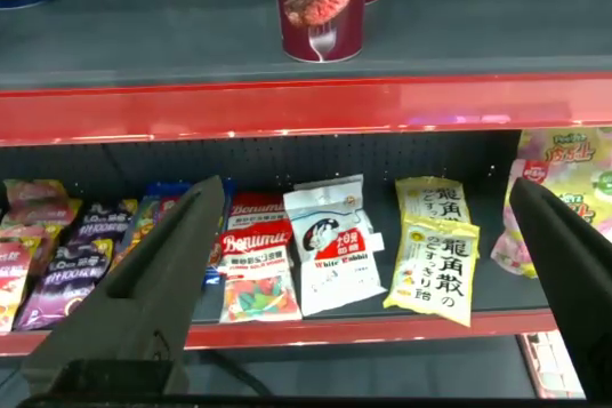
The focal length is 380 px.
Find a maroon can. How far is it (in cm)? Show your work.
Position in the image: (321, 20)
Endpoints: (281, 29), (362, 29)
Span in pixels = 362 − 281 = 81 px
True span ≈ 6.1 cm
Depth = focal length × true span / span in pixels = 380 × 6.1 / 81 = 28.6 cm
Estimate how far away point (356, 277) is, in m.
0.617
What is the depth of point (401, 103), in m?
0.283
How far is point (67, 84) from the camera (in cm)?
27.7
